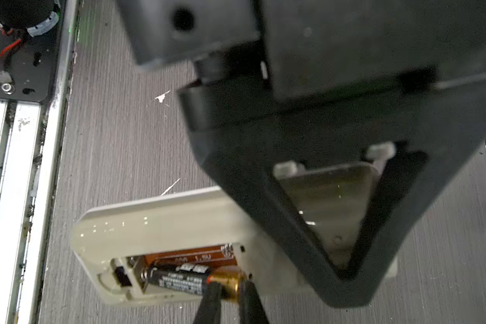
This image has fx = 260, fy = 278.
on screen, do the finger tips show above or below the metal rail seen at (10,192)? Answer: Below
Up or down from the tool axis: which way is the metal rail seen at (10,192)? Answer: Down
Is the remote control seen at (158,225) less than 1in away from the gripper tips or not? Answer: No
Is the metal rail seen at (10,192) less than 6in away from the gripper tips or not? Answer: No
